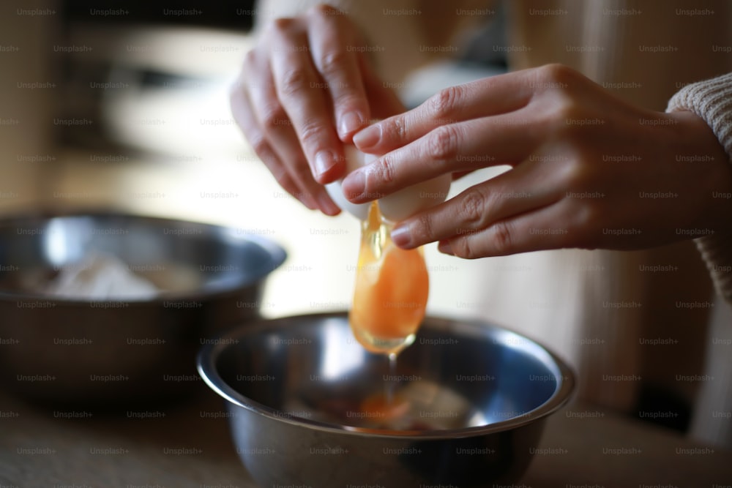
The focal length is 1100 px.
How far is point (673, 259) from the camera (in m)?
0.708
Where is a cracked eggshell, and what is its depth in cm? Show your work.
Location: (394, 200)
Edges: (326, 185), (444, 200)
Span in pixels = √((444 - 326)² + (200 - 185)²) = 119 px
Actual span ≈ 5.6 cm
Distance from the camera = focal length · actual span / span in pixels = 1100 · 5.6 / 119 = 51.8 cm
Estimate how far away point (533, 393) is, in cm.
54.7
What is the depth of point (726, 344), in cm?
67.3
